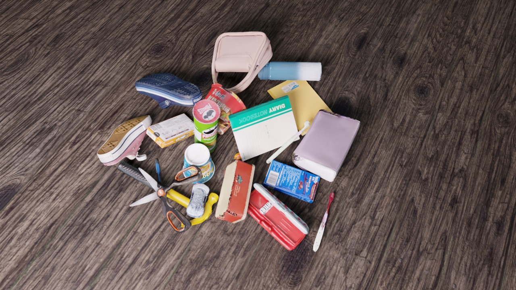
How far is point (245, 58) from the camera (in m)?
1.177
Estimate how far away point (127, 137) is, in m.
1.046
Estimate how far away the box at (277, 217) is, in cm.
104.0
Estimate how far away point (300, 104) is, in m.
1.261
